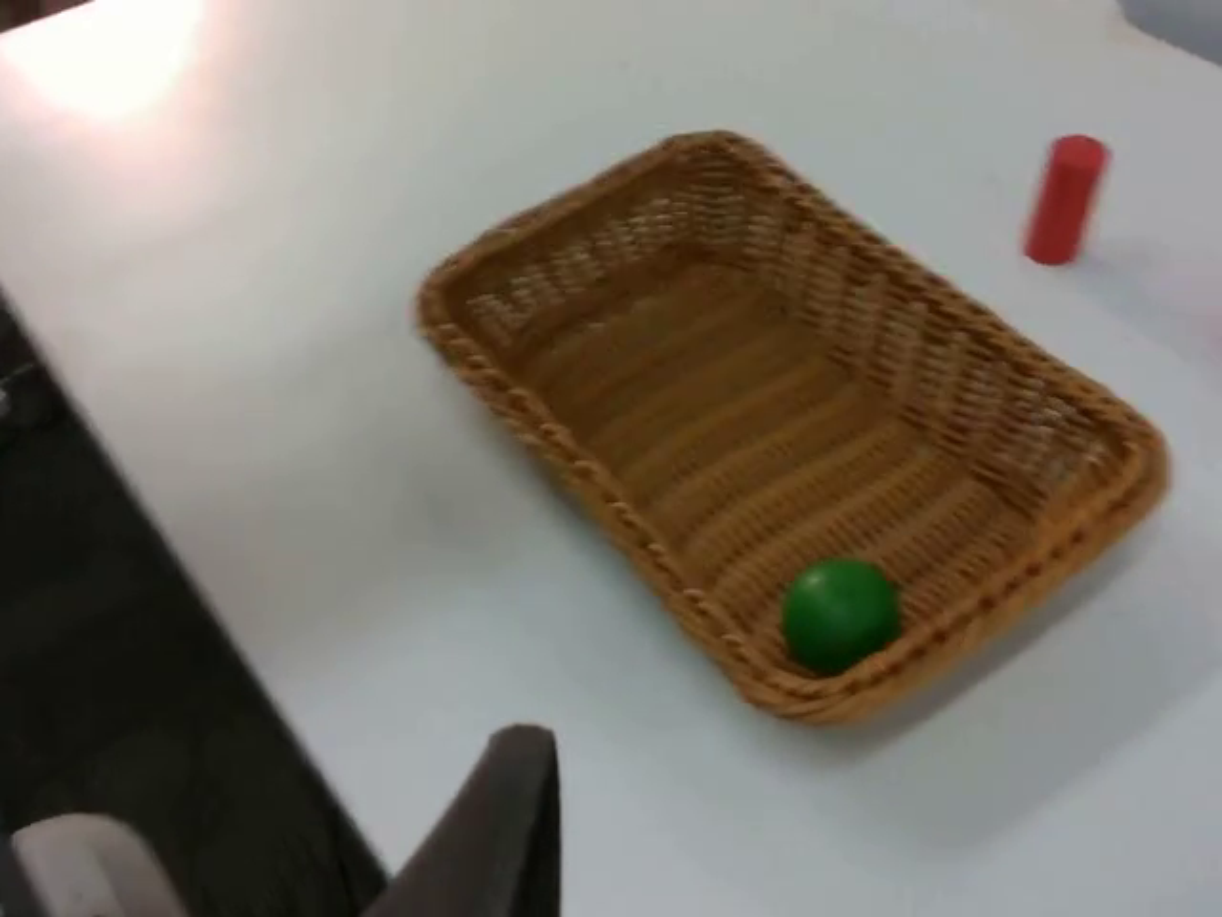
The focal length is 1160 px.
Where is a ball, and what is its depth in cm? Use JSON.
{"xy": [839, 616], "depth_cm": 41.5}
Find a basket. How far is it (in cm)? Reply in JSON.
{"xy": [802, 419], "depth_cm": 53.2}
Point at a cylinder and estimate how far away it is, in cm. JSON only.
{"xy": [1064, 197], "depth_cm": 58.4}
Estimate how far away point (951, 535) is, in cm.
48.3
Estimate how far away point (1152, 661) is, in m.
0.448
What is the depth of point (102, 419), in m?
0.563
